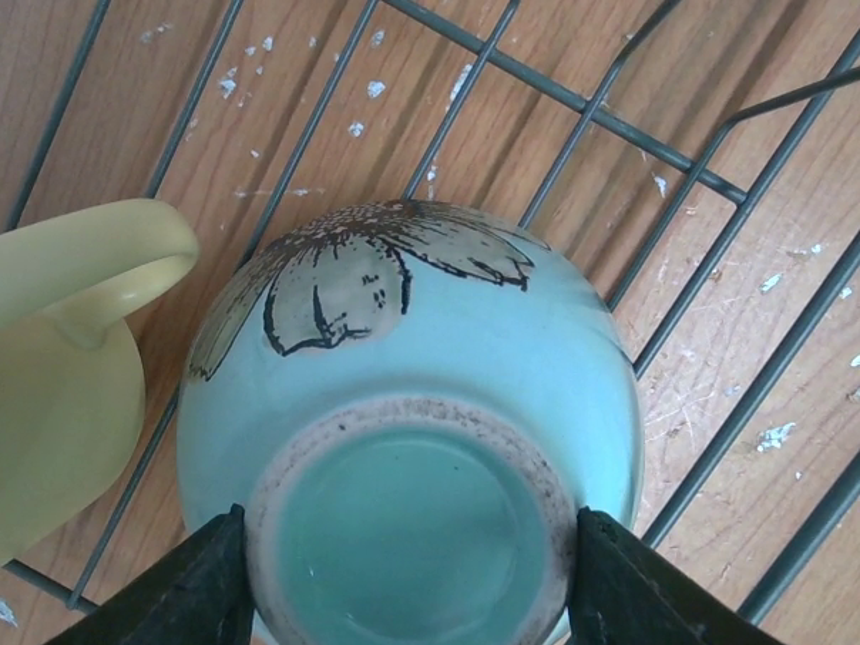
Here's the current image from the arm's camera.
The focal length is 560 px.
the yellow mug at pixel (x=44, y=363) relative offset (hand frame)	3.1 inches left, 0.7 inches up, 1.3 inches forward
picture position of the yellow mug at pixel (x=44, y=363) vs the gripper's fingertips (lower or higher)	higher
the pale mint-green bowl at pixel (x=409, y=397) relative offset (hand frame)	0.0 inches right, 1.1 inches up, 0.1 inches forward
